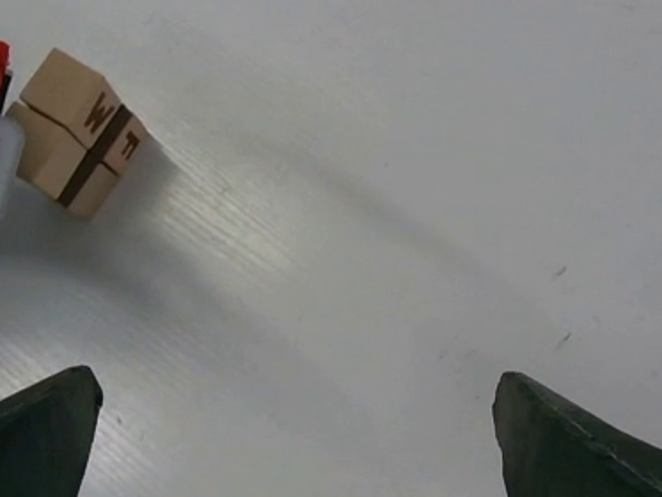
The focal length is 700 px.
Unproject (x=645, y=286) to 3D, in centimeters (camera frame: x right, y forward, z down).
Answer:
(16.8, 37.4, 2.1)

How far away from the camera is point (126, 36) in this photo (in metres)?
0.413

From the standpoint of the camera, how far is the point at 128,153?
38.8 centimetres

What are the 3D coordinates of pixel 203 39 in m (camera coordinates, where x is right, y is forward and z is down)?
(-0.074, 0.411, -0.120)

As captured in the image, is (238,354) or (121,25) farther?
(121,25)

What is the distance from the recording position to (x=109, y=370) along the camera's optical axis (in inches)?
14.73

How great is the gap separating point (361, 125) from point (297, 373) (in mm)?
143

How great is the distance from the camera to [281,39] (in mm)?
410

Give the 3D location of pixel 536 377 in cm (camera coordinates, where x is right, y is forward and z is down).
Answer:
(10.9, 36.6, 6.8)

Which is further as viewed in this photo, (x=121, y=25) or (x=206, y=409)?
(x=121, y=25)

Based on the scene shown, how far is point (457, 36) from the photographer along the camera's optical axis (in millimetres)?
406

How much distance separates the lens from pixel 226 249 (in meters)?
0.386

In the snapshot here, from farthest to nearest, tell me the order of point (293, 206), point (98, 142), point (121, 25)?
1. point (121, 25)
2. point (293, 206)
3. point (98, 142)

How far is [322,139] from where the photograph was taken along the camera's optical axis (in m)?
0.397

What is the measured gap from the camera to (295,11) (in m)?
0.413

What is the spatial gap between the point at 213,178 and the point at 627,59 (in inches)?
9.50

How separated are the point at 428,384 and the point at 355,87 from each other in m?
0.170

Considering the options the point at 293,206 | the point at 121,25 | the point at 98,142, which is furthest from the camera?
the point at 121,25

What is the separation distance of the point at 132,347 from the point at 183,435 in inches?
2.21

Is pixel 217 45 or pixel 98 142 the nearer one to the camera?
pixel 98 142

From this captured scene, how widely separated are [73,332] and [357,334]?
0.156m

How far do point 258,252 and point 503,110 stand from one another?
0.158 meters

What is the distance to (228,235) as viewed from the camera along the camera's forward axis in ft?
1.270
